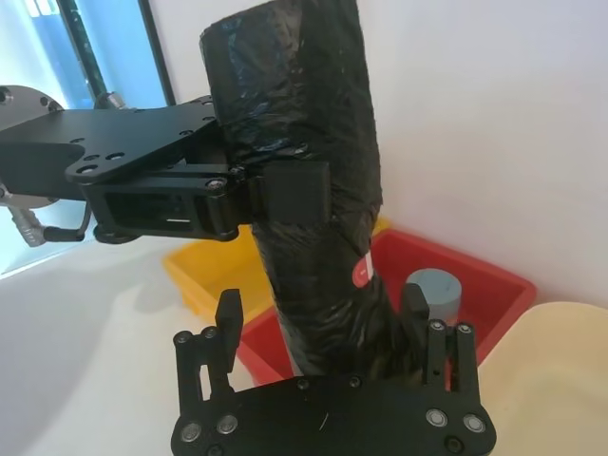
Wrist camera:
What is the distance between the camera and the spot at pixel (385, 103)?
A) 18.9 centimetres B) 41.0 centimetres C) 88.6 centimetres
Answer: B
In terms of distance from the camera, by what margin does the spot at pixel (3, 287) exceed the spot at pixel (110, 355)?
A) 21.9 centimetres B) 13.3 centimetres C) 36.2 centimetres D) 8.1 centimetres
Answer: B
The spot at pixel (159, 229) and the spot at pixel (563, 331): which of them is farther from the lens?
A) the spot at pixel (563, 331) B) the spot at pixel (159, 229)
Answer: A
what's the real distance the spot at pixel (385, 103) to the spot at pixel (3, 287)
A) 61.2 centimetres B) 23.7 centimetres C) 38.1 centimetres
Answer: A
